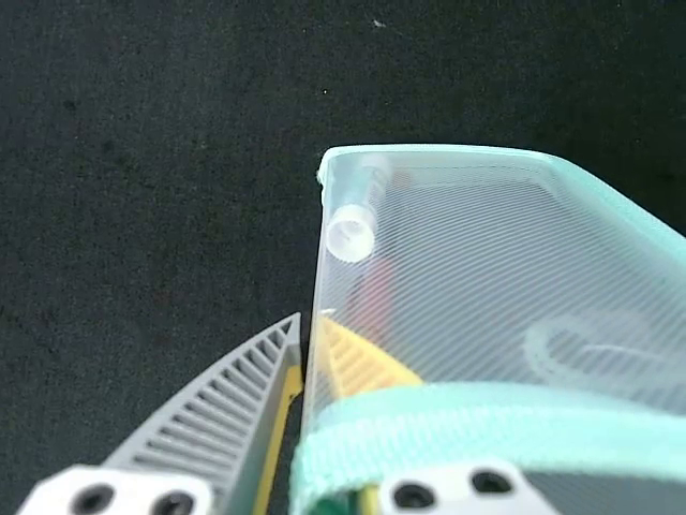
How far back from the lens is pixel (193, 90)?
around 0.231 m
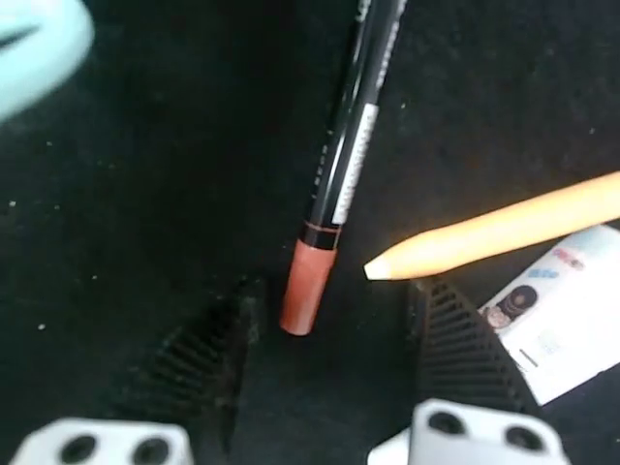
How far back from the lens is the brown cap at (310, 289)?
around 0.114 m
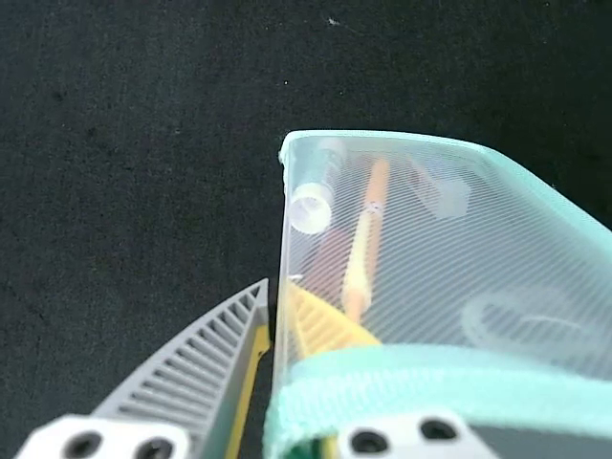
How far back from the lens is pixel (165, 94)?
around 0.230 m
